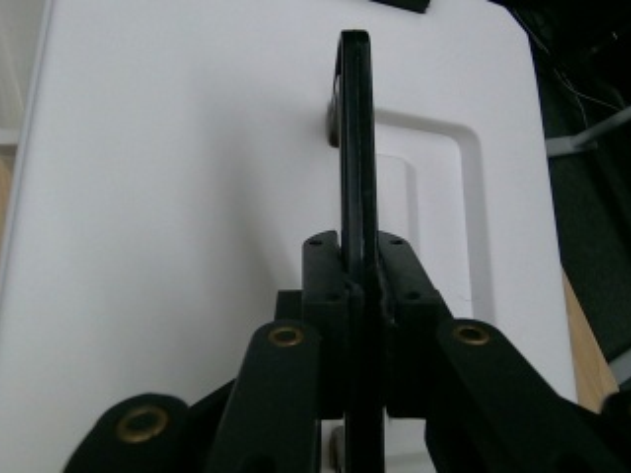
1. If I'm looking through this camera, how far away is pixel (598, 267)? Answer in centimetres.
150 cm
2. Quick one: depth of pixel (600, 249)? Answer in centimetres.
153 cm
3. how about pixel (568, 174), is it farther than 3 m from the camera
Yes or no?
no
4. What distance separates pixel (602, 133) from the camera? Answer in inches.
61 in
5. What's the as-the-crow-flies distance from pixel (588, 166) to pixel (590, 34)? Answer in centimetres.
49 cm
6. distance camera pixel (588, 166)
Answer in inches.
64 in
